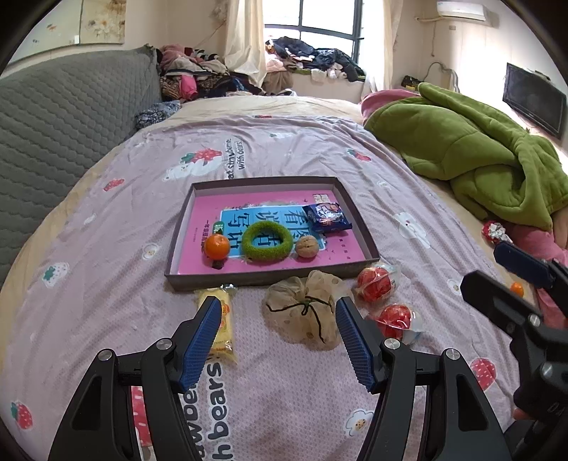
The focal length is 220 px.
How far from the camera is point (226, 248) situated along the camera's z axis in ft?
1.003

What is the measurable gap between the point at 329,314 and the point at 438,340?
16.7cm

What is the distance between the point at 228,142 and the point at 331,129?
382 mm

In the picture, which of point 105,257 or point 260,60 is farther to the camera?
point 260,60

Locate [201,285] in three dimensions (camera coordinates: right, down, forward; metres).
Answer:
(-0.104, 0.056, 0.274)

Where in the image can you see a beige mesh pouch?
(305, 312)

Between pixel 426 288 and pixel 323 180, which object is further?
pixel 323 180

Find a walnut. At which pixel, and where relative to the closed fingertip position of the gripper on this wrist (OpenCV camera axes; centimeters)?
[306, 247], offset (3.7, -2.9, 17.8)

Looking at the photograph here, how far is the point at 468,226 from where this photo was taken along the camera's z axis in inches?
15.68

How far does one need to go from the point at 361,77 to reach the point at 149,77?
2.502m

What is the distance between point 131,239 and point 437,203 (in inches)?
26.79

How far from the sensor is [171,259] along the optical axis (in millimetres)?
287

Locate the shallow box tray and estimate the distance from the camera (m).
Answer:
[185, 227], 0.351 m

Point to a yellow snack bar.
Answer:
(222,325)

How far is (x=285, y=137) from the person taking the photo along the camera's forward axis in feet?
2.100

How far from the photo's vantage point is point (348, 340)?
0.309 feet

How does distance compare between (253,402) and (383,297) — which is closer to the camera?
(253,402)

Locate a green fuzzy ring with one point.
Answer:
(267, 242)

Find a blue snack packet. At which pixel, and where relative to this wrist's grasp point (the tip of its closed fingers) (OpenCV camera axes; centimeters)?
[327, 217], offset (7.7, -7.7, 22.0)

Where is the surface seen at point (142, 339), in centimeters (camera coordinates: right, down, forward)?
(-17.3, 12.1, 21.6)

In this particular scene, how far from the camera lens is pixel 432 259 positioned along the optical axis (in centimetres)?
31.5

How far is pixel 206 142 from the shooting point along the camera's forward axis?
613 mm

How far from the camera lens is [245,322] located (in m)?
0.248
